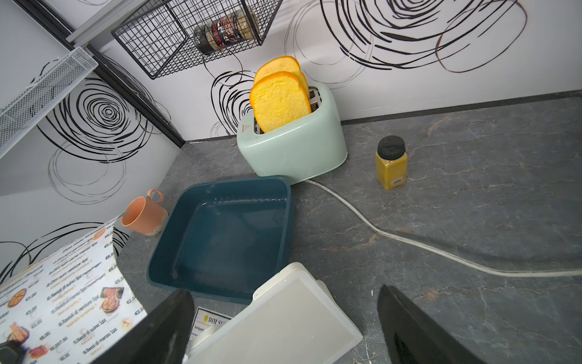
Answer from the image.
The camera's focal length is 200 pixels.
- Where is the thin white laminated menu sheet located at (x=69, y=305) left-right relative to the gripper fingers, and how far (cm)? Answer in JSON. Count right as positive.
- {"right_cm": -19.5}
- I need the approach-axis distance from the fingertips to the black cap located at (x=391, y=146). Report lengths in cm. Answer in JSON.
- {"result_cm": 27.9}
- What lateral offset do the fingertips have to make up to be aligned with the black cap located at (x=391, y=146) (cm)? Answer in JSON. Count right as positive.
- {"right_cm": 18.1}
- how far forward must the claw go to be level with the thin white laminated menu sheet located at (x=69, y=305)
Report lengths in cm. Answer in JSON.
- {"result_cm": 5.3}
